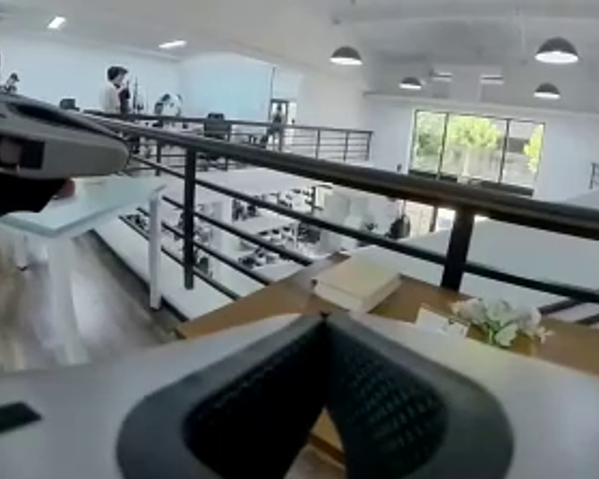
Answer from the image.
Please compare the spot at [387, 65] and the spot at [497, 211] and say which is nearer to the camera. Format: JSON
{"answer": "spot at [497, 211]"}
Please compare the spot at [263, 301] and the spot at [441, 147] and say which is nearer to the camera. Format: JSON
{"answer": "spot at [263, 301]"}
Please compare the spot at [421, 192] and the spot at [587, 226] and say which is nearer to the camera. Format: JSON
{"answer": "spot at [587, 226]"}
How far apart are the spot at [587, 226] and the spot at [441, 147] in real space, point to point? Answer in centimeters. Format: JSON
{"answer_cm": 577.9}
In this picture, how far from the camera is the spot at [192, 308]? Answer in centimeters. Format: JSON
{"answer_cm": 180.6}
